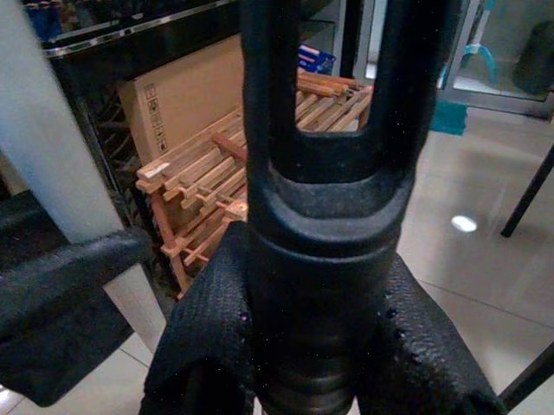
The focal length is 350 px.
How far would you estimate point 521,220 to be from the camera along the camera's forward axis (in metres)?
1.153

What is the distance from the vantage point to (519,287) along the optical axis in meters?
0.958

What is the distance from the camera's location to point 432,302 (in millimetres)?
65

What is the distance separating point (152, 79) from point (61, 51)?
0.186 meters

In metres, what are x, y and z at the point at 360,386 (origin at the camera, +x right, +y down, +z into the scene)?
(0.017, 0.036, 0.068)

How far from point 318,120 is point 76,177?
762mm

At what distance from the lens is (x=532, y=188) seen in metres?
0.978

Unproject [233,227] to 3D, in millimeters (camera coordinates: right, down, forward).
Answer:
(-11, 6, 86)

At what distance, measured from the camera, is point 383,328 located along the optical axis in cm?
6.1

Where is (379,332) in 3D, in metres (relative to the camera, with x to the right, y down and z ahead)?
(0.019, 0.023, 0.062)

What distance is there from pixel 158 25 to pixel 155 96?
0.128m

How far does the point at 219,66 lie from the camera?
0.830 meters

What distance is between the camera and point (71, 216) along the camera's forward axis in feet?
0.445

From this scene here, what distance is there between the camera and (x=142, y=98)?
654 mm

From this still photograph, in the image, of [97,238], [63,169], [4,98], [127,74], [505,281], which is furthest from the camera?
[505,281]

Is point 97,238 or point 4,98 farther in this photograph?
point 97,238

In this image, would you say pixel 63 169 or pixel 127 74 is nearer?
pixel 63 169

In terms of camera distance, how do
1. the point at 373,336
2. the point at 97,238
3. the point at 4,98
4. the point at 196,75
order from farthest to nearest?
the point at 196,75, the point at 97,238, the point at 4,98, the point at 373,336

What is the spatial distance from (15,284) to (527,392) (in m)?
0.805

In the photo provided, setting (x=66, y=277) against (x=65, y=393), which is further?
(x=65, y=393)

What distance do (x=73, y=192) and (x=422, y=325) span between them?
12.7 cm

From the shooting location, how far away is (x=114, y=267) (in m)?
0.151

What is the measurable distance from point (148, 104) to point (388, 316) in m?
0.700
